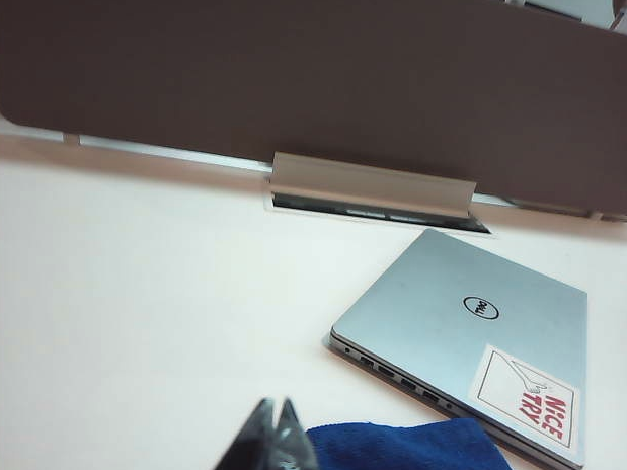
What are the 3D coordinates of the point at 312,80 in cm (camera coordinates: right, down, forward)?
(-0.2, -24.4, 72.6)

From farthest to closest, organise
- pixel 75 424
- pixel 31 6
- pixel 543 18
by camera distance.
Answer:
pixel 543 18, pixel 31 6, pixel 75 424

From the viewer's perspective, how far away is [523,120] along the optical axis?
2.639ft

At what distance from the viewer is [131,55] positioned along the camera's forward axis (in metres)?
0.68

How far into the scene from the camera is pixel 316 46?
69.8 cm

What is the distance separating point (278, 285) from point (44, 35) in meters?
0.50

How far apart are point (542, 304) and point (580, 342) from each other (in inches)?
2.71

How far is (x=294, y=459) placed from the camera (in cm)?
7.8

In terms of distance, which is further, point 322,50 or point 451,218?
point 451,218

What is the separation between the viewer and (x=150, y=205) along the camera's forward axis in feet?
2.05

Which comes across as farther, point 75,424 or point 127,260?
point 127,260

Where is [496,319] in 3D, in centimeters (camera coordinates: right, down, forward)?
(20.3, 9.4, 50.9)

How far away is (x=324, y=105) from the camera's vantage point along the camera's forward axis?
75.0 centimetres

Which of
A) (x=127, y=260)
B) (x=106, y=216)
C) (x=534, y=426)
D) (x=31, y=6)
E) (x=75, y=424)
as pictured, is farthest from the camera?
(x=31, y=6)

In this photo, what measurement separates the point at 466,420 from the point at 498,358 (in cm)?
10.7

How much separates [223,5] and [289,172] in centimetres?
26.6

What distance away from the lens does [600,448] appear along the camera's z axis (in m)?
0.40

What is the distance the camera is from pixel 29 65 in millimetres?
676

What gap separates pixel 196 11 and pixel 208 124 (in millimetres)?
164

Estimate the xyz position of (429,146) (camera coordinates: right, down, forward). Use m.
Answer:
(0.206, -0.157, 0.811)

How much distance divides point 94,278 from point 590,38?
807 mm

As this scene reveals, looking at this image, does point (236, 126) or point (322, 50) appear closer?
point (322, 50)

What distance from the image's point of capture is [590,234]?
2.867 ft
